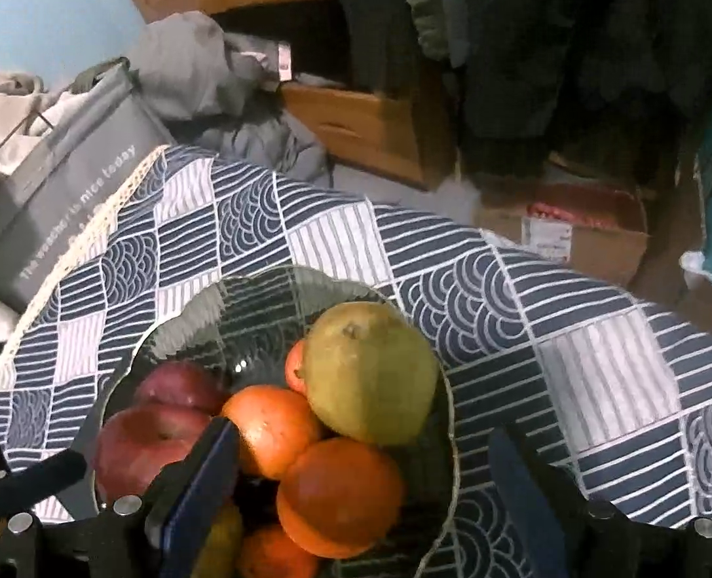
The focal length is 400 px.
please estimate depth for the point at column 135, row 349 0.267 m
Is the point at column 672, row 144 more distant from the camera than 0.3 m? yes
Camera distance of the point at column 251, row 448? 0.195 m
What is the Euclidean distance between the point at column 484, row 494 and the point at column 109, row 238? 0.433 m
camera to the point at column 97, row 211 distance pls 0.439 m
